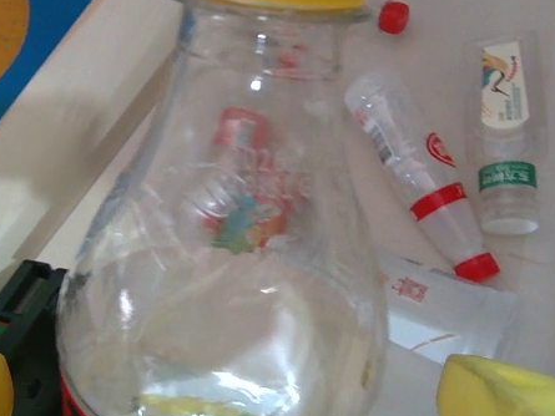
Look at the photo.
- Please estimate how far the bottle at (x=415, y=160) lies ahead of the gripper tips along its pointing axis. Use millimeters.
- 309 mm
- how far left or right do the fingers have to go to be in line with the bottle at (x=415, y=160)
Use millimeters.
- 159 mm to the right
